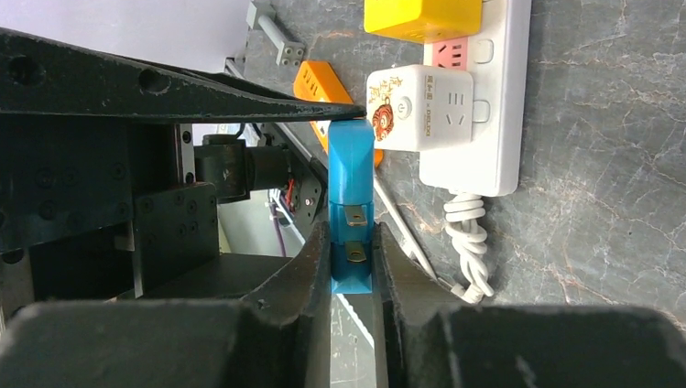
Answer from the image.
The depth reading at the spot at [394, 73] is 26.6 cm.
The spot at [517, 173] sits 28.6 cm from the camera.
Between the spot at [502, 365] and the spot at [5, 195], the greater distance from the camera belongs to the spot at [5, 195].
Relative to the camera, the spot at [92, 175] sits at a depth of 14.1 cm.
